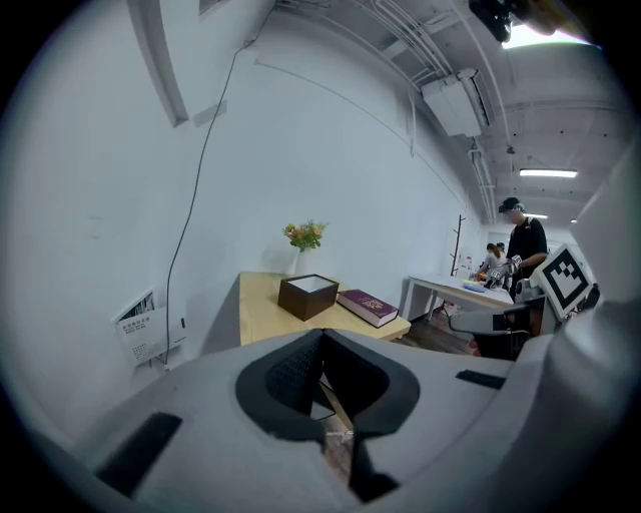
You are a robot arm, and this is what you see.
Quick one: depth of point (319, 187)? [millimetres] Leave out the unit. 870
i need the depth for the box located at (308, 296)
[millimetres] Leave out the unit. 432
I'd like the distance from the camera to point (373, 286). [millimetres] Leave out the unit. 1220
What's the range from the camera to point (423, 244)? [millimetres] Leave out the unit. 1523
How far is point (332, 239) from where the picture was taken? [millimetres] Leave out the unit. 966
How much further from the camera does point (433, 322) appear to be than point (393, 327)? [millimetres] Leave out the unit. 1411
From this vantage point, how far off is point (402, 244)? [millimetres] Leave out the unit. 1327
